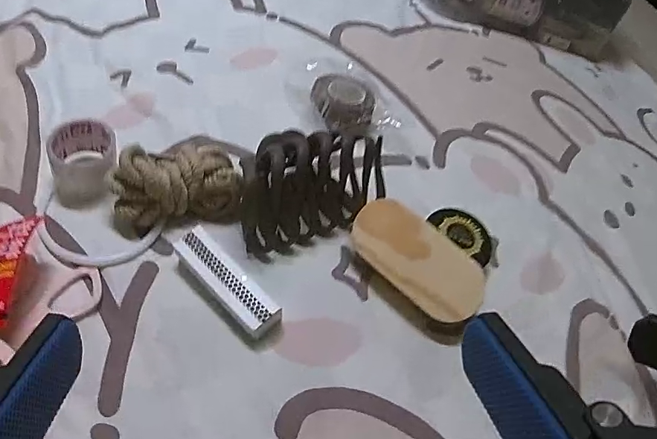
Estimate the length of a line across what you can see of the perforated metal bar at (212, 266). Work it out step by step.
Physical size ≈ 7.1 cm
Edge pixels: (179, 231), (271, 329)
Size in the image = √((271 - 179)² + (329 - 231)²) = 134 px
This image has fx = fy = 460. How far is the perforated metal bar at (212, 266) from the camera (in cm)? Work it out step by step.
Depth = focal length × physical size / size in the image = 460 × 7.1 / 134 = 24.4 cm
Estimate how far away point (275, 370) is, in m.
0.214
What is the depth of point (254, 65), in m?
0.387
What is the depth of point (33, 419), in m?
0.081
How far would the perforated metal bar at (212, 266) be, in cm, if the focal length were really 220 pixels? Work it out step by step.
Depth = focal length × physical size / size in the image = 220 × 7.1 / 134 = 11.7 cm
